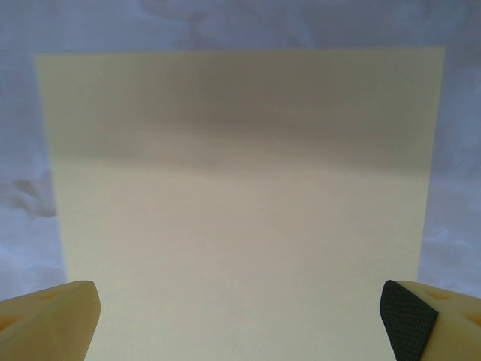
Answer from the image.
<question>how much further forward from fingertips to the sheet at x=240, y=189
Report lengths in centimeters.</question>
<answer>Looks like 6.4 cm.</answer>
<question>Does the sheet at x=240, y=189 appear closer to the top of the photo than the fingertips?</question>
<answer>Yes.</answer>
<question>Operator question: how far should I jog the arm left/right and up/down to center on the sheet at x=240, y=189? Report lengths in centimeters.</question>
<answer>0.0 cm to the left and 0.6 cm up in the end effector's frame.</answer>
